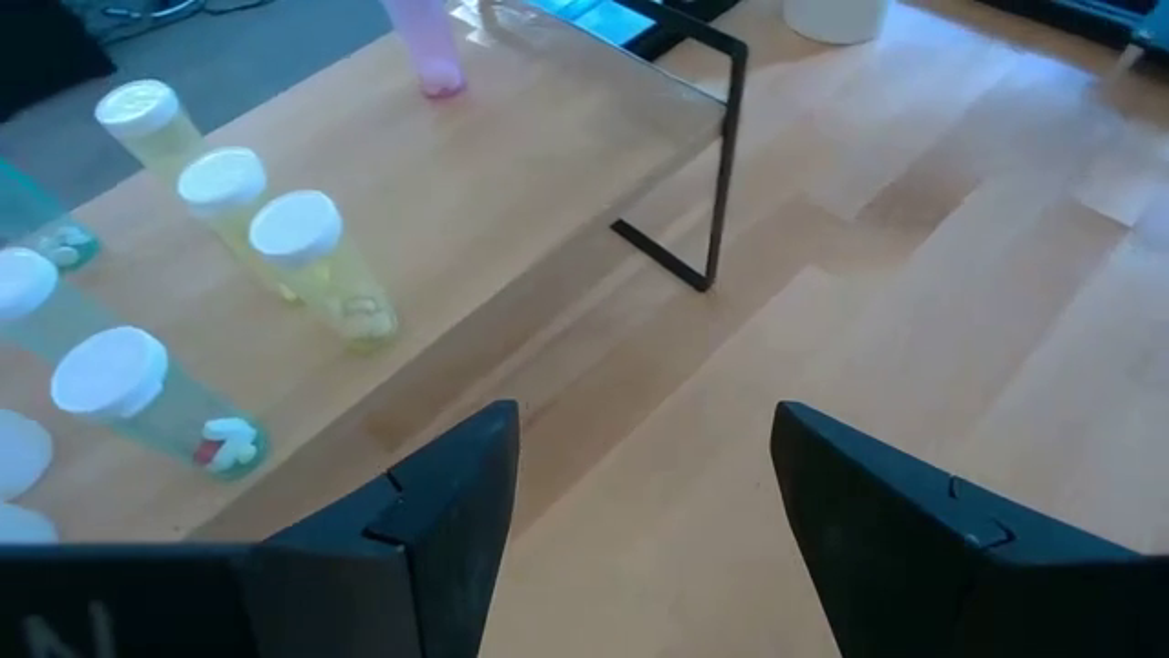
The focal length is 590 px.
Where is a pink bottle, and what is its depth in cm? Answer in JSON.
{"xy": [441, 84], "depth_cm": 30.4}
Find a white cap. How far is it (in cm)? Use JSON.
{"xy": [112, 371], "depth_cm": 16.1}
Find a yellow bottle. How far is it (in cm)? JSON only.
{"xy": [139, 112], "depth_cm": 22.2}
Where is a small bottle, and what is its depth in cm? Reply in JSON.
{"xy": [298, 238], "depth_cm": 18.0}
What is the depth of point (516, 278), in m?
0.24
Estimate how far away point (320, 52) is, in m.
2.26
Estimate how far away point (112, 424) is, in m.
0.16
